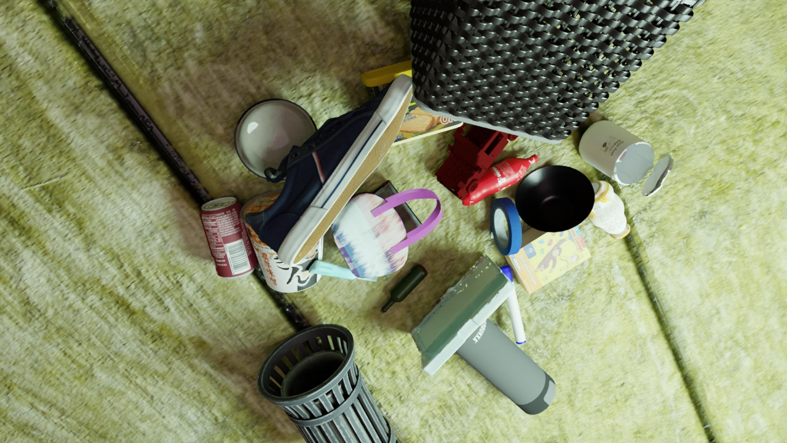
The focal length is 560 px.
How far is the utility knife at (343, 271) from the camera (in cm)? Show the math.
Opposite edges: (310, 265), (377, 278)
True size across the view ≈ 10.7 cm
Size in pixels = √((377 − 310)² + (278 − 265)²) = 68 px
Depth = focal length × true size / size in pixels = 560 × 10.7 / 68 = 88.1 cm
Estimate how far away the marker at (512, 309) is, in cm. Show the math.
Opposite edges: (504, 265), (521, 344)
True size across the view ≈ 14.3 cm
Size in pixels = √((521 − 504)² + (344 − 265)²) = 81 px
Depth = focal length × true size / size in pixels = 560 × 14.3 / 81 = 98.9 cm
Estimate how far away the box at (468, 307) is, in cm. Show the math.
Opposite edges: (508, 279), (422, 368)
True size across the view ≈ 20.5 cm
Size in pixels = √((508 − 422)² + (368 − 279)²) = 124 px
Depth = focal length × true size / size in pixels = 560 × 20.5 / 124 = 92.6 cm
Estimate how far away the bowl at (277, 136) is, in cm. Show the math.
Opposite edges: (243, 164), (302, 107)
True size across the view ≈ 11.8 cm
Size in pixels = √((302 − 243)² + (164 − 107)²) = 82 px
Depth = focal length × true size / size in pixels = 560 × 11.8 / 82 = 80.6 cm
